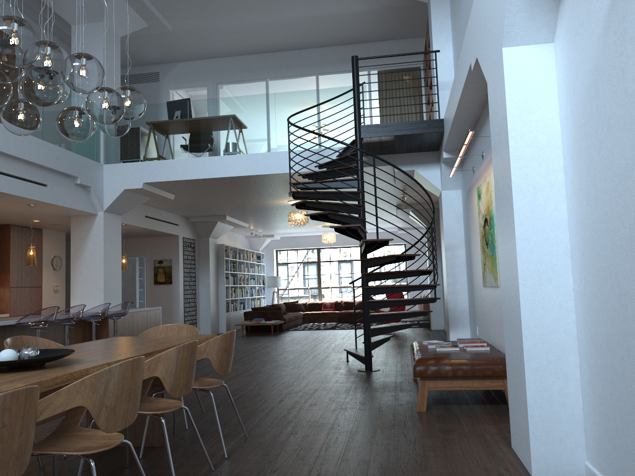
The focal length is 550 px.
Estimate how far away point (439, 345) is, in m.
5.799
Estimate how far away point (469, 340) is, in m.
6.100
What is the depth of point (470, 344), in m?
5.788
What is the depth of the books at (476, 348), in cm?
548.3
